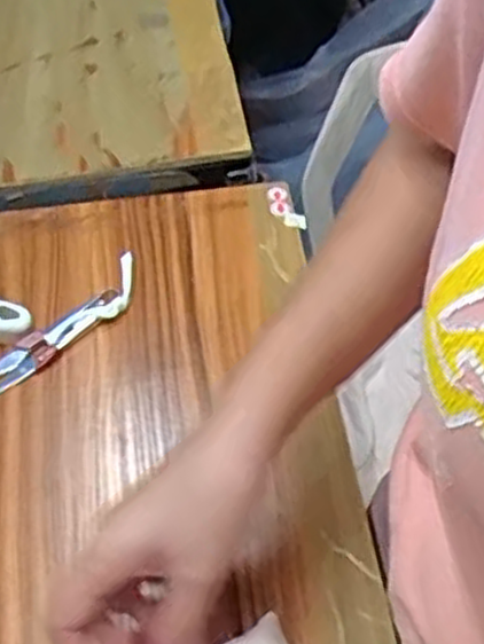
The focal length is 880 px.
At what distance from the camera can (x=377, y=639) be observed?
457 mm

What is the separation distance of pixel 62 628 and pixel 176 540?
6.5cm

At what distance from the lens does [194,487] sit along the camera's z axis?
0.40m

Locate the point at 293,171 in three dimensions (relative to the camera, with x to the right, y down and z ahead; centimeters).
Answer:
(8.1, -23.9, 138.1)

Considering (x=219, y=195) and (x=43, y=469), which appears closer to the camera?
(x=43, y=469)

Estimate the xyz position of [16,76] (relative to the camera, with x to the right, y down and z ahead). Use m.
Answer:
(-0.193, -0.211, 0.753)

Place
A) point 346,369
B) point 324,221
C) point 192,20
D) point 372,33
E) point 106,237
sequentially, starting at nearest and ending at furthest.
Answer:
point 346,369 → point 106,237 → point 192,20 → point 324,221 → point 372,33

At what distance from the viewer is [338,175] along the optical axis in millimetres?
960

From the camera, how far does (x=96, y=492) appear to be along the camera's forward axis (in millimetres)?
514

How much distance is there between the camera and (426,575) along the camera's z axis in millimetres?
380

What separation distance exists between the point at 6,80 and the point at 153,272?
0.850 feet

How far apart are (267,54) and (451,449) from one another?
1.14 m

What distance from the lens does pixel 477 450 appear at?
0.24m

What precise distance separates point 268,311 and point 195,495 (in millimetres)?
220

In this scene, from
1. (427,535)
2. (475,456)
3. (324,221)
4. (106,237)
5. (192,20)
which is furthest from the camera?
(324,221)

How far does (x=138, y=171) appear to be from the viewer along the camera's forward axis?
0.67m

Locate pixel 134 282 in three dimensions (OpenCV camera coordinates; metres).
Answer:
(-0.073, -0.027, 0.604)

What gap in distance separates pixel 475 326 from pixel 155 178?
18.37 inches

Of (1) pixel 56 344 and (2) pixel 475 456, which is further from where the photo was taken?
(1) pixel 56 344

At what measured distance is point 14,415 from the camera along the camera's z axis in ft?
1.80

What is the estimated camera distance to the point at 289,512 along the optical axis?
507 mm

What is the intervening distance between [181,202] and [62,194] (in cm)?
9.0
